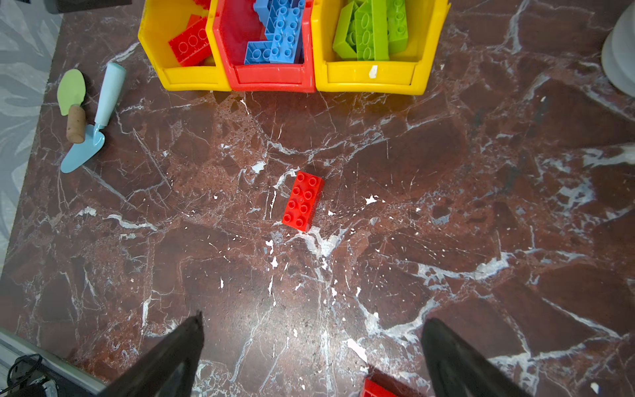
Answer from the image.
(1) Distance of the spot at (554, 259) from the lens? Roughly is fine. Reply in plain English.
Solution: The camera is separated from the spot at (554, 259) by 21 cm.
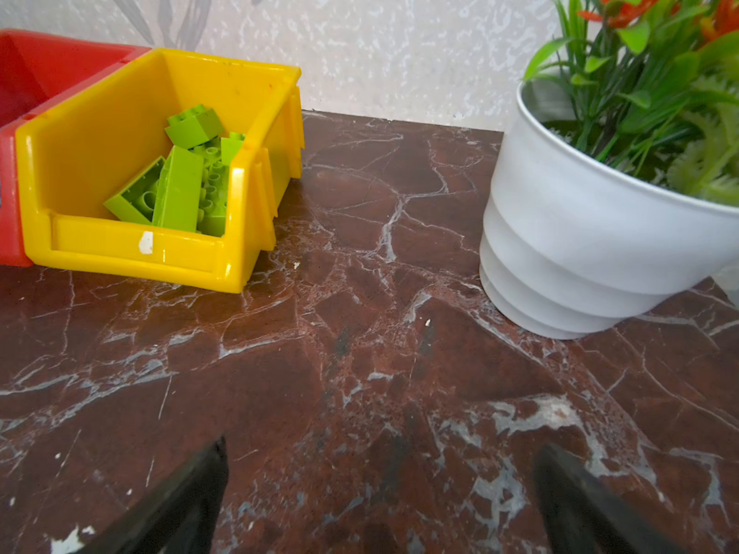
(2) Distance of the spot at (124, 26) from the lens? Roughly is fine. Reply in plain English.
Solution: The camera is separated from the spot at (124, 26) by 37 cm.
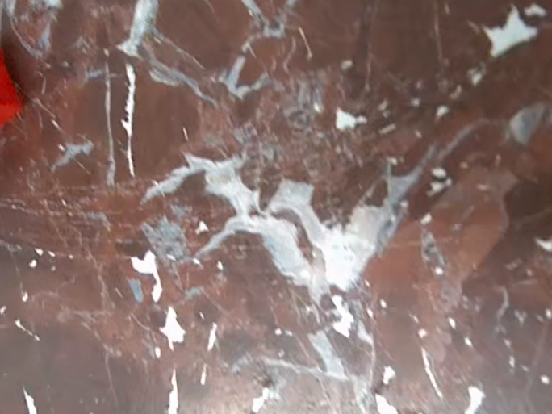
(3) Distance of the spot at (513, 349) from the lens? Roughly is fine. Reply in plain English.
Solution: The camera is separated from the spot at (513, 349) by 15 cm.
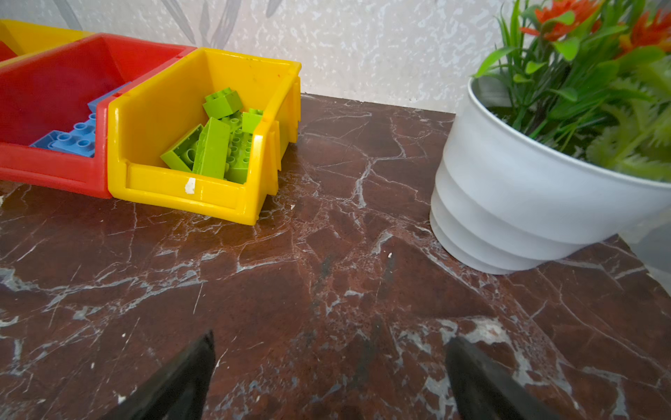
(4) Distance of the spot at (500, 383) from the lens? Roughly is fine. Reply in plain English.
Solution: The camera is separated from the spot at (500, 383) by 7 cm.
